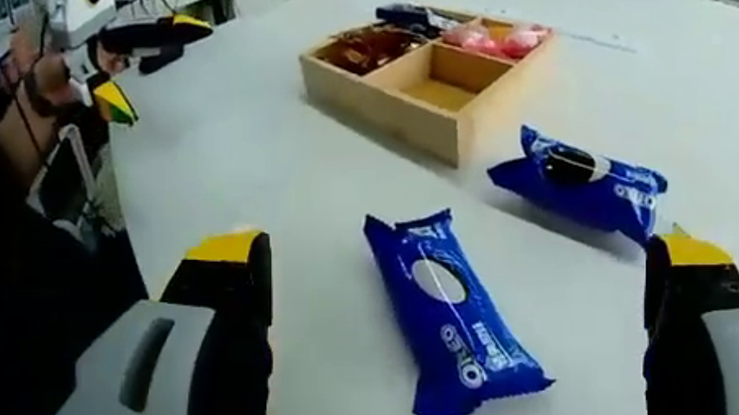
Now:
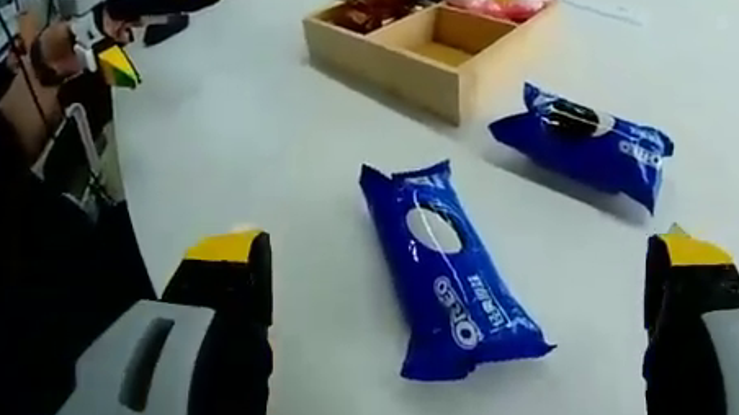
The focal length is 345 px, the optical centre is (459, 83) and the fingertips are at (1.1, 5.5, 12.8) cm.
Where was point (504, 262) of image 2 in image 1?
[505, 305]
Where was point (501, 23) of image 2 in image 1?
[497, 62]
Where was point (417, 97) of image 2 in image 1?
[416, 140]
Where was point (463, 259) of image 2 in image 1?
[467, 307]
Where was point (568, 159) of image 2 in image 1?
[565, 202]
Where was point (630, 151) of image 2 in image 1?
[625, 194]
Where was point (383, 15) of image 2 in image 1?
[379, 55]
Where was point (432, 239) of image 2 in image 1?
[439, 290]
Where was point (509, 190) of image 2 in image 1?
[508, 232]
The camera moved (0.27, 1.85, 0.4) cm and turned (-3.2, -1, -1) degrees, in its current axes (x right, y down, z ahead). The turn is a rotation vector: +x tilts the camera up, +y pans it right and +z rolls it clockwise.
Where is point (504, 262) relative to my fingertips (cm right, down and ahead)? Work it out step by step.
Same point in image 1: (505, 305)
Lens distortion: too large to triangulate
Depth by eye: about 16.1 cm
Right of the camera: about 2.3 cm
Down from the camera: about 9.3 cm
From the fingertips = (right, down, depth) - fingertips = (2.3, 9.3, 16.1) - (1.1, 5.5, 12.8) = (1.2, 3.8, 3.3) cm
Is that point where the fingertips would close? no
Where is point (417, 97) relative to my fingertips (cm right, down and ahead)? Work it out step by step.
Same point in image 1: (416, 140)
Lens distortion: small
With the camera's turn undone = (416, 140) rotated by (3.2, 1, 1) degrees = (422, 120)
Shift in y = 120 - 97 = 23 px
Pixels from centre = 120 - 83 = 37 px
Depth = (focal length * move down - pixels from centre * move ahead) / shift = (345 * 1.85 - 37 * 0.4) / 23 = (638.25 - 14.8) / 23 = 623.45 / 23 = 27.1 cm
Right of the camera = (x - centre x) * depth / focal length = (417 - 459) * 27.1 / 345 = -3.3 cm
Down from the camera = (y - centre y) * depth / focal length = (97 - 83) * 27.1 / 345 = 1.1 cm
From the fingertips = (right, down, depth) - fingertips = (-3.3, 1.1, 27.1) - (1.1, 5.5, 12.8) = (-4.4, -4.4, 14.3) cm
Is that point where the fingertips would close? no
